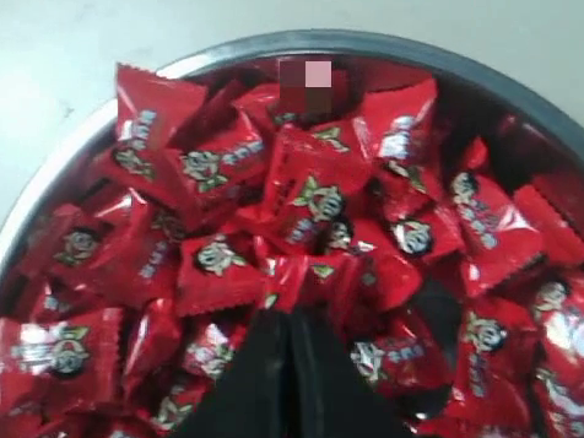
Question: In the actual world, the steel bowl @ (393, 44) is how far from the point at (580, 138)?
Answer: 6.2 centimetres

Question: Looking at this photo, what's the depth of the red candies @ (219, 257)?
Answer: 19.2 centimetres

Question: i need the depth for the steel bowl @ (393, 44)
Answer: 19.0 centimetres

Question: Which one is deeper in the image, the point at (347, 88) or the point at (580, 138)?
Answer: the point at (347, 88)

